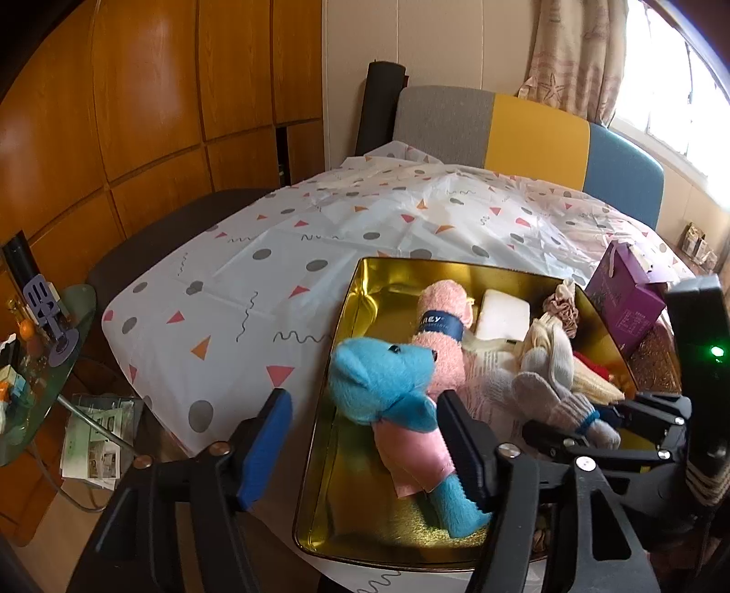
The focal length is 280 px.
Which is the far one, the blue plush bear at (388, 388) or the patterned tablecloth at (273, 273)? The patterned tablecloth
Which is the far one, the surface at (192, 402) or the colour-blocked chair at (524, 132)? The colour-blocked chair at (524, 132)
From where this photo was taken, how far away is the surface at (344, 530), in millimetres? 149mm
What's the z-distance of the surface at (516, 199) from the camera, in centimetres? 58.2cm
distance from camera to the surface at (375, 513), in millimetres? 158mm
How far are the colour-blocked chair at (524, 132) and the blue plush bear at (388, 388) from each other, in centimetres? 104.9cm
